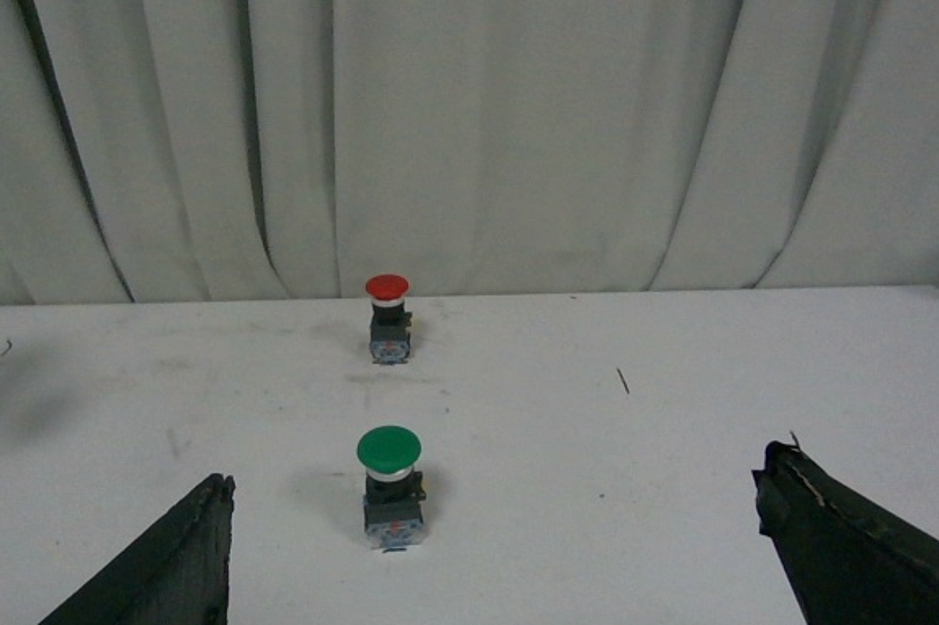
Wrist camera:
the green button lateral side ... Left.
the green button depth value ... 38 centimeters.
